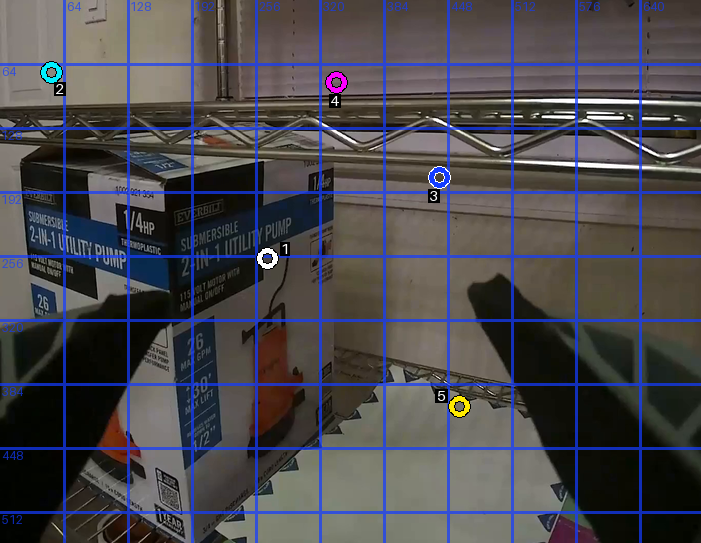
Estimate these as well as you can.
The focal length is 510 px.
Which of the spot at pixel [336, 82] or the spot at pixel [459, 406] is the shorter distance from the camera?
the spot at pixel [459, 406]

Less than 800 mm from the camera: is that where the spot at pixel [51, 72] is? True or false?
false

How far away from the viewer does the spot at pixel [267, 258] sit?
about 463 mm

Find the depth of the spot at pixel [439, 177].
about 748 mm

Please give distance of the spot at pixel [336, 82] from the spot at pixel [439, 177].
about 267 mm

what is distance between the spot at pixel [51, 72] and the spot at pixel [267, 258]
about 1012 mm

